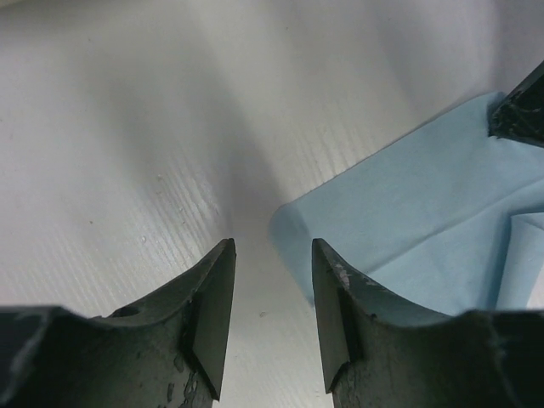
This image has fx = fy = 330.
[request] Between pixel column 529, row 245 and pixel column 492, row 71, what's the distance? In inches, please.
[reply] Around 3.4 in.
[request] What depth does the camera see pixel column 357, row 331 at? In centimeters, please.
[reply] It's about 6.7 cm away.
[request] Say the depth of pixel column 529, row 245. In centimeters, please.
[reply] 16.4 cm from the camera.
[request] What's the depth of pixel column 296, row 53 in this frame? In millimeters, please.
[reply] It's about 146 mm away.
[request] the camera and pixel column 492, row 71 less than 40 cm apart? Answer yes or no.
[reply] yes
